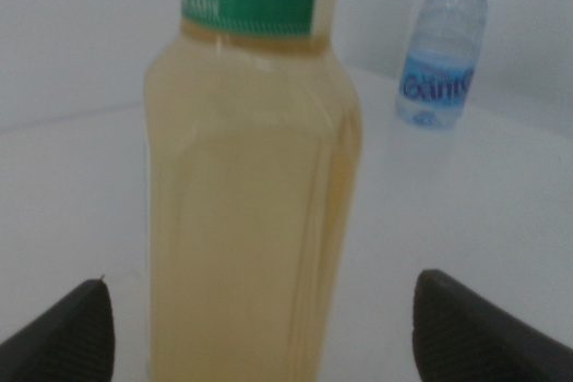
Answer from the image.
| wrist frame vert delta from the tool axis to the bottle at <446, 37> (inches) | 1.2 up |
| the bottle at <446, 37> left/right of gripper | right |
| the bottle at <446, 37> forward distance from tips along the gripper's pointing direction (inches) | 14.2 |
